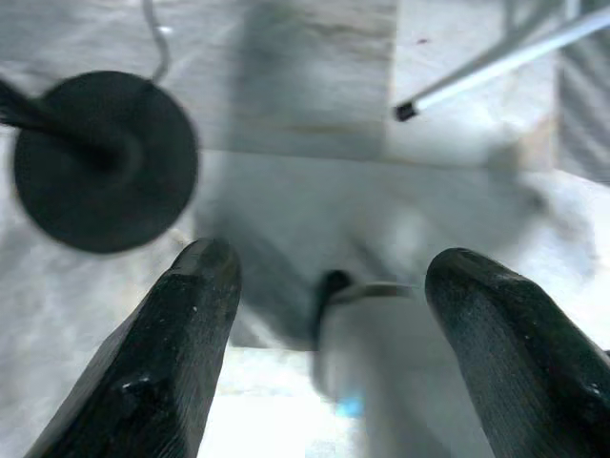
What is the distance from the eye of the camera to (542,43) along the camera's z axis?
0.607 m

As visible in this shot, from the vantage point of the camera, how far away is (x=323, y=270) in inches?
25.07

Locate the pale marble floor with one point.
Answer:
[305,86]

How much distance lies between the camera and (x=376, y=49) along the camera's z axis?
665mm

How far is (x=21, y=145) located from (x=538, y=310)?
0.782 metres

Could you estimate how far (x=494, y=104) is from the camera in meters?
0.669

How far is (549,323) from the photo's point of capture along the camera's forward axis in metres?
0.064

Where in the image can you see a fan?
[100, 162]

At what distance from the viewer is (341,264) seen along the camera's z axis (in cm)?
63.8

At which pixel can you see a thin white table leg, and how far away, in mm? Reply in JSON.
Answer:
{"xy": [496, 67], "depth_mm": 631}

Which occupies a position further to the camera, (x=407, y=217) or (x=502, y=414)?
(x=407, y=217)

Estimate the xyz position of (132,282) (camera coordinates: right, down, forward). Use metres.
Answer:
(-0.285, 0.083, 0.633)

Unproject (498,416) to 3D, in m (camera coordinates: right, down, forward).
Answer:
(0.035, 0.034, 0.070)

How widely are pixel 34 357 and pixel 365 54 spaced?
2.437ft

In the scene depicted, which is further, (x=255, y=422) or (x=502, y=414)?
(x=255, y=422)

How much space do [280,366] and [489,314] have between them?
1.959ft

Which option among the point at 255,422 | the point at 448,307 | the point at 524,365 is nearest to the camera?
the point at 524,365

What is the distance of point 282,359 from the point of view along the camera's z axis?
629 millimetres

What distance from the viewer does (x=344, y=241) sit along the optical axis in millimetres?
642

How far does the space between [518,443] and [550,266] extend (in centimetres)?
69.6
